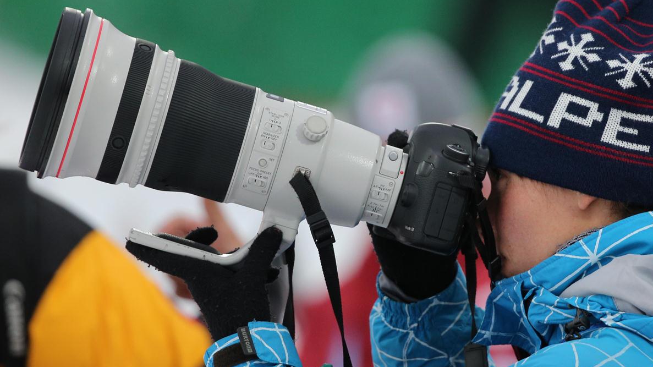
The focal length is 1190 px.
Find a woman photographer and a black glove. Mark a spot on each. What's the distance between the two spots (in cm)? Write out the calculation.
Woman photographer: at (583, 319), depth ≈ 97.6 cm
Black glove: at (411, 258), depth ≈ 118.8 cm
Gap in the image plane ≈ 15.6 cm
Depth gap = 118.8 - 97.6 = 21.2 cm
Distance = √(gap in the image plane² + depth gap²) = √(15.6² + 21.2²) = 26.3 cm
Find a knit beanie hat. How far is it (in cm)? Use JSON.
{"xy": [618, 96], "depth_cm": 102.4}
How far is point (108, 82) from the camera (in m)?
1.01
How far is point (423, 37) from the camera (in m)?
1.58
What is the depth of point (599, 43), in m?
1.04
